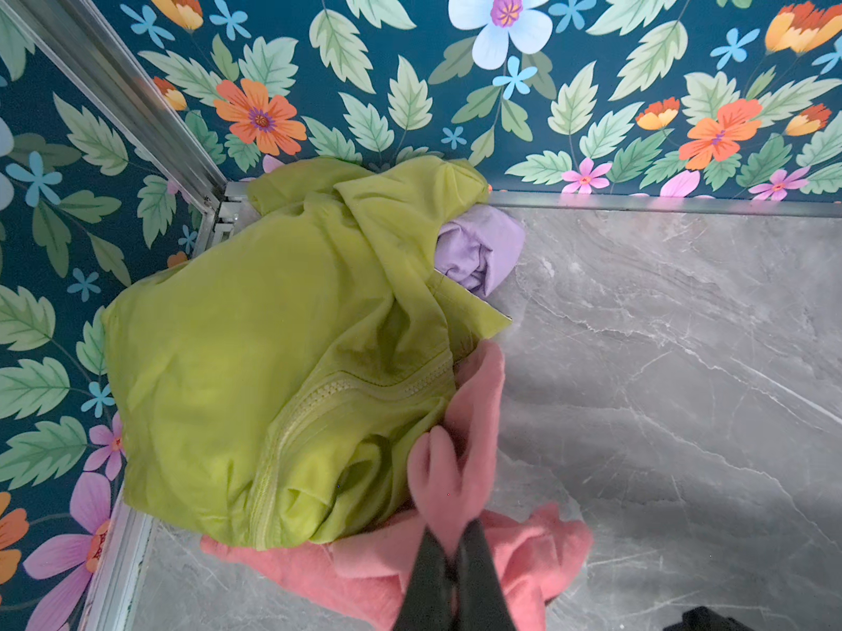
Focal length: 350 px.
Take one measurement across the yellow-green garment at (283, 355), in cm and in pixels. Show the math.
Actual size ≈ 33.3 cm
Edges: (109, 378), (506, 326)
Size in the image = √((506 - 109)² + (378 - 326)²) = 400 px
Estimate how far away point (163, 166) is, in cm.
40.1
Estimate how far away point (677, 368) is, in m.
0.371
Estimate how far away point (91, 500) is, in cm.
33.6
